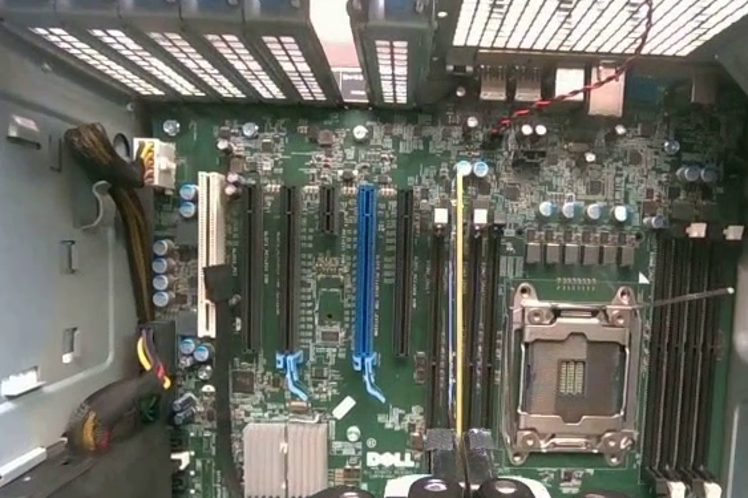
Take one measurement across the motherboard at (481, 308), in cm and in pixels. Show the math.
True span ~ 31.9 cm
Endpoints: (161, 317), (732, 302)
Apparent span = sqrt((732 - 161)**2 + (317 - 302)**2) = 571 px
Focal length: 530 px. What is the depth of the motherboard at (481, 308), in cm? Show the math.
Depth = focal length * true span / apparent span = 530 * 31.9 / 571 = 29.6 cm
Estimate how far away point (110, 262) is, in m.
0.255
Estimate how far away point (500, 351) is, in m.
0.292
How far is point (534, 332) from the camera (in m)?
0.287
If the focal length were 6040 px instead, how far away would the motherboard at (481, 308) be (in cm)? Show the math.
Depth = focal length * true span / apparent span = 6040 * 31.9 / 571 = 337.4 cm
